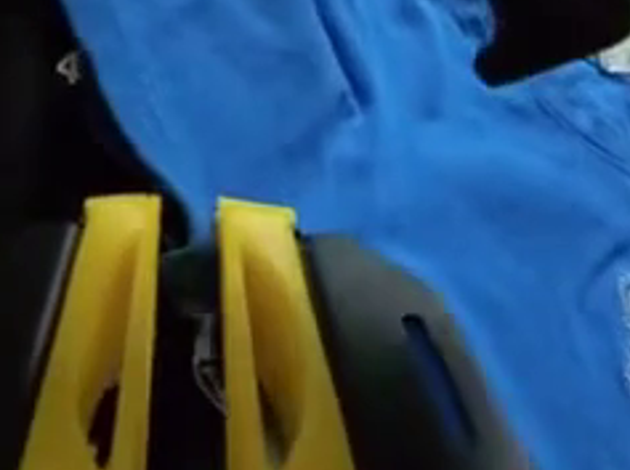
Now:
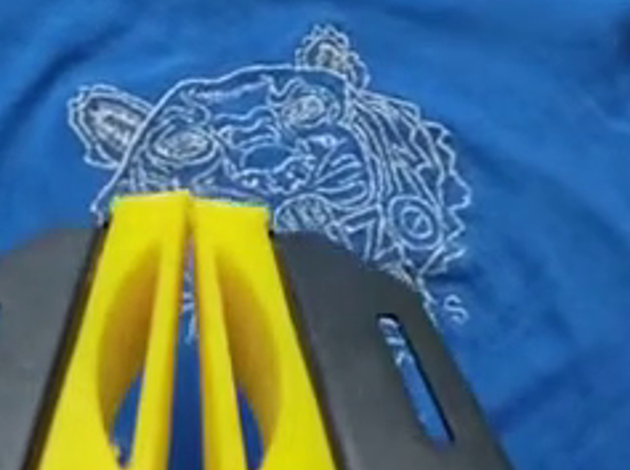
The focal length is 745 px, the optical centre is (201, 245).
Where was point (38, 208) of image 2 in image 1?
[603, 339]
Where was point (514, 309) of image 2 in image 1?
out of view
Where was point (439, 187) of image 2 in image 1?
out of view
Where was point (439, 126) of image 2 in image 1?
out of view
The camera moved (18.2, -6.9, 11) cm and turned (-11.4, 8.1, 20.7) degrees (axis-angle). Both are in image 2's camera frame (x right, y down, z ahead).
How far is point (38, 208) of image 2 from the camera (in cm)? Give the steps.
Same point in image 1: (603, 339)
Lens distortion: too large to triangulate
Estimated depth: about 22.4 cm
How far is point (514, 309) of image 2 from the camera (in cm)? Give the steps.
Same point in image 1: out of view, so can't triangulate
Estimated depth: about 26.2 cm
